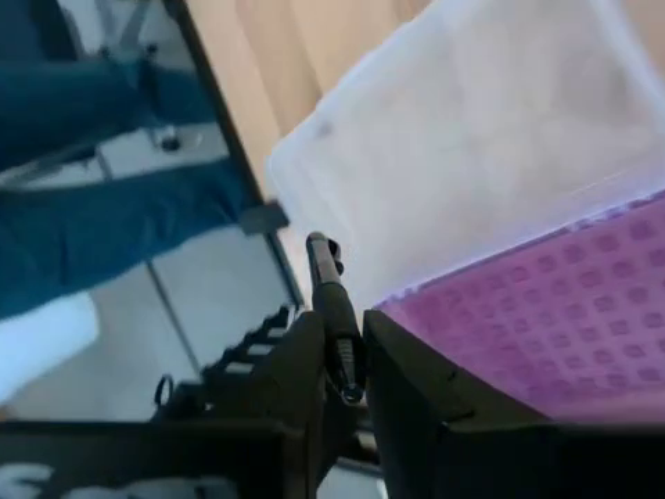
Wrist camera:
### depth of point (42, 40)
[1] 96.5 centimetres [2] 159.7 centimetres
[1] 96.5 centimetres

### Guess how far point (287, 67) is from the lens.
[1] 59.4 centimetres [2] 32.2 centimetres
[2] 32.2 centimetres

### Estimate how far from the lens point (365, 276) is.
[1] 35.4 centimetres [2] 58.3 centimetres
[1] 35.4 centimetres

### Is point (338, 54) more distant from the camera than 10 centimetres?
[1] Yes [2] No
[1] Yes

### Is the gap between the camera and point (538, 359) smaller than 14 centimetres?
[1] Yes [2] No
[2] No

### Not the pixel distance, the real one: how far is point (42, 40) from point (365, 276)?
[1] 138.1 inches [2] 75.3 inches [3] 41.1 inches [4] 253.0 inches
[3] 41.1 inches

